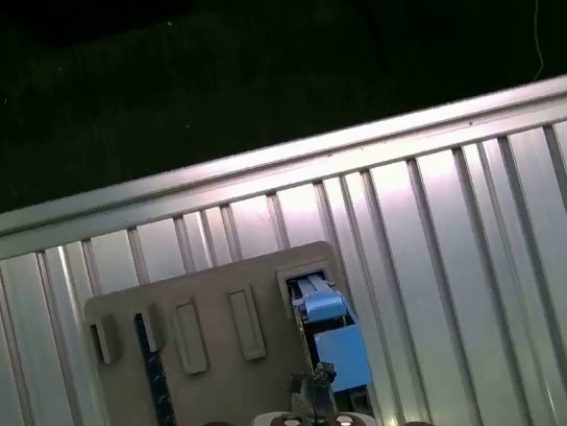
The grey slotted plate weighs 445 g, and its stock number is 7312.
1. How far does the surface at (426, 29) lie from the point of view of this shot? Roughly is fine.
It's roughly 1154 mm from the lens.
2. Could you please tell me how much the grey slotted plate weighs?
The grey slotted plate weighs 445 g.
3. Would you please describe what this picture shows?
A grey plate with several slots, one holding a black and blue part, lies on a ridged silver metal surface beside a dark area, with part of the gripper at the bottom edge.
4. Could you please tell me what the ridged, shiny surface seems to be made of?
Metal, probably aluminium
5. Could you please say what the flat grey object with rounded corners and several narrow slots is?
It looks like a fixture plate or holder for parts.
